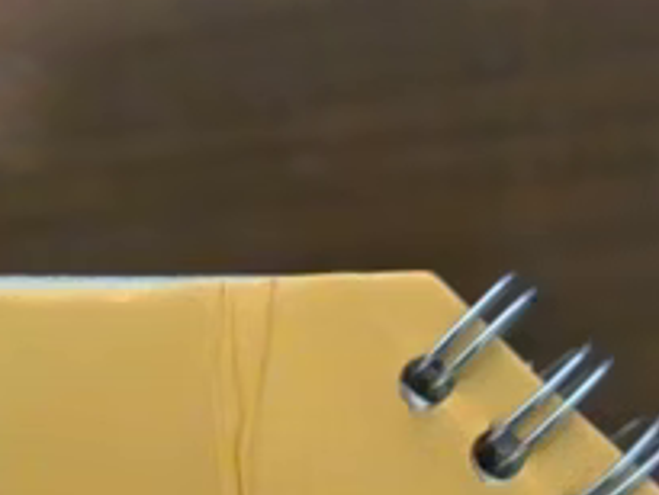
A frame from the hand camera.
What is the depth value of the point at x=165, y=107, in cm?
Approx. 10.6 cm.

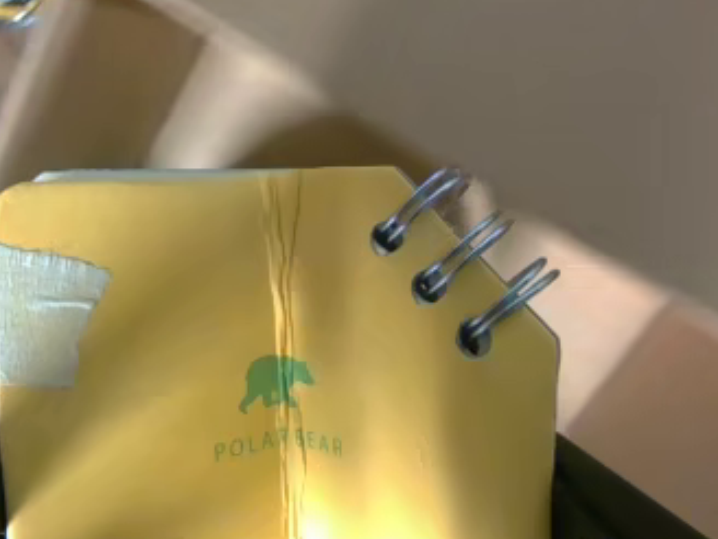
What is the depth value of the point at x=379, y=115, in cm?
Approx. 14.7 cm.

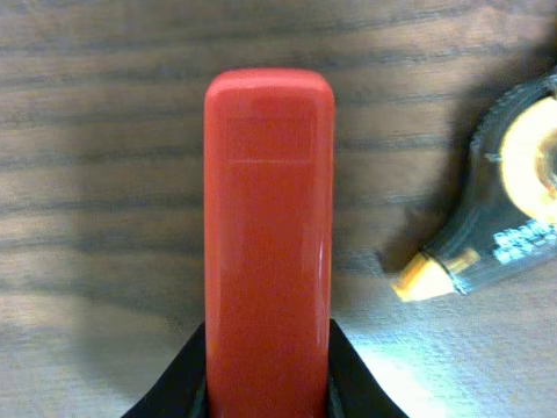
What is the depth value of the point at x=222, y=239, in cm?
Approx. 6.1 cm.

